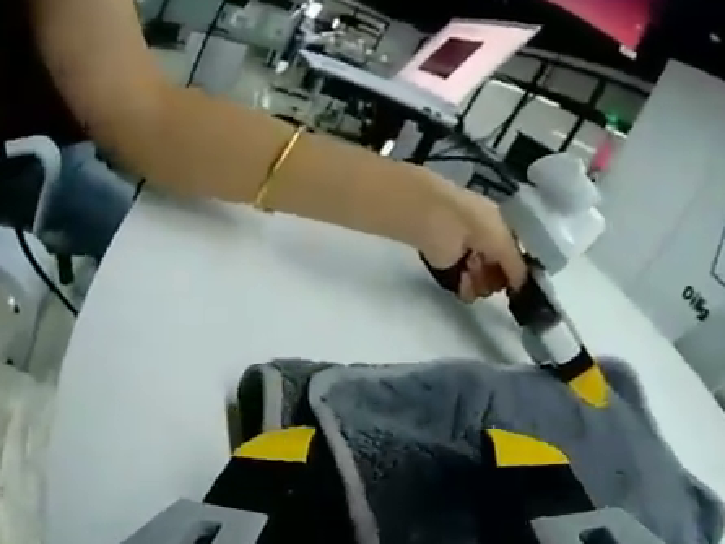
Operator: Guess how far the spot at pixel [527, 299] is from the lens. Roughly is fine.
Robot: Approx. 0.23 meters
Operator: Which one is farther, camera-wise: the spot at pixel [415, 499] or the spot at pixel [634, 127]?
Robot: The spot at pixel [634, 127]
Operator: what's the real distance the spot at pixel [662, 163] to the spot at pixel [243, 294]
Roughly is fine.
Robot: Approx. 2.87 meters
